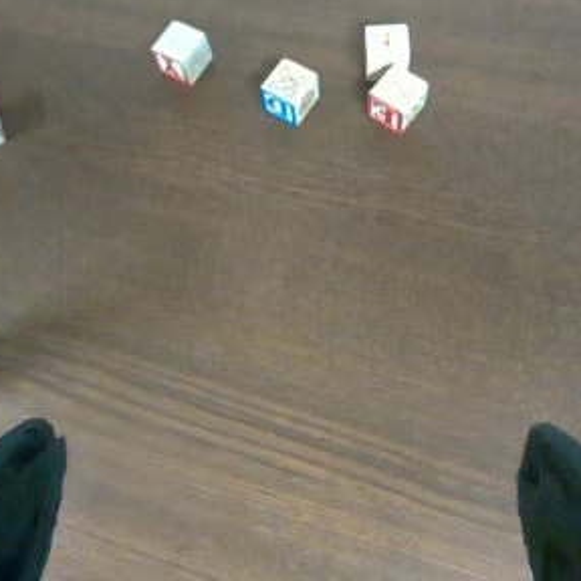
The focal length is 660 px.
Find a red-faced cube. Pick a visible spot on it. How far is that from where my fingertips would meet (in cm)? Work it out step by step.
Where the fingertips would meet: at (285, 456), depth ~ 9.5 cm
Red-faced cube: at (398, 95), depth ~ 45.6 cm
Forward = object depth - fingertip depth = 45.6 - 9.5 = 36.1 cm
Right of the fingertips ~ 7.8 cm
Down from the fingertips ~ -11.8 cm
Distance = sqrt(forward**2 + right**2 + down**2) = sqrt(36.1**2 + 7.8**2 + (-11.8)**2) = 38.8 cm
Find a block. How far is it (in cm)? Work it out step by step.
Location: (182, 49)
Edge pixels: (165, 76), (198, 30)
Size in the image = sqrt((198 - 165)**2 + (76 - 30)**2) = 57 px
Physical size ~ 4.3 cm
Distance from the camera = focal length * physical size / size in the image = 660 * 4.3 / 57 = 49.8 cm
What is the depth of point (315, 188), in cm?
46.7
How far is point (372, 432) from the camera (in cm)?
39.6
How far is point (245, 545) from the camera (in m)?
0.376
